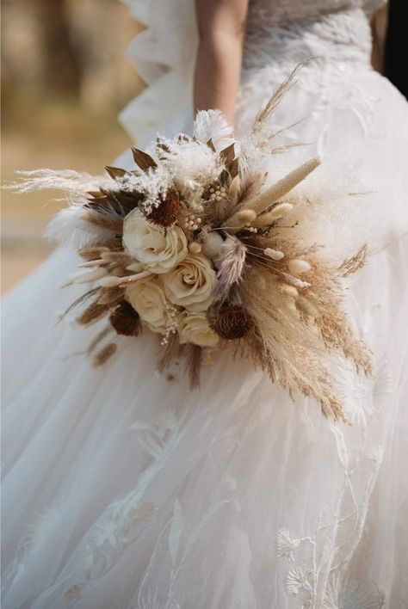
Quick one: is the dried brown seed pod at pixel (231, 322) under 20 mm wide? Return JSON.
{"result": false}

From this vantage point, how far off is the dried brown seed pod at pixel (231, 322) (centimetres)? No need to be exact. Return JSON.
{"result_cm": 115}

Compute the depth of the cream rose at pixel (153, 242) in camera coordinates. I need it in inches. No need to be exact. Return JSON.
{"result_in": 46}

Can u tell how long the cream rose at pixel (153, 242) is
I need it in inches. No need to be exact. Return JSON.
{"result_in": 3}

